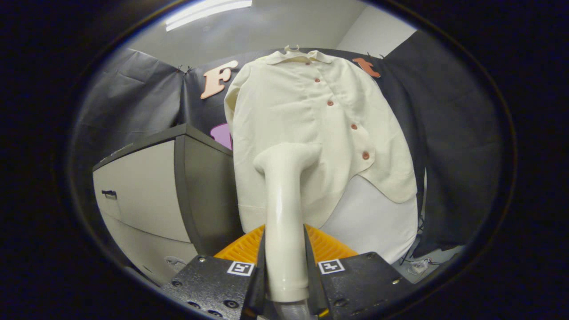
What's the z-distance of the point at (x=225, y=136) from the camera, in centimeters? Looks like 66.6 centimeters.
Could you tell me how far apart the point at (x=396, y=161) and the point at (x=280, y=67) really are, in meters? I get 0.419 meters.
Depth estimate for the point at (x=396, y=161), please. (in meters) It's roughly 0.260 meters from the lens.
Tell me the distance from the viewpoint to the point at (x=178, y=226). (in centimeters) I'd say 12.5 centimeters.
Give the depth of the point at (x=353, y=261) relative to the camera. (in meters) Close to 0.063 meters.
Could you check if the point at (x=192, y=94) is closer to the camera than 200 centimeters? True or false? true
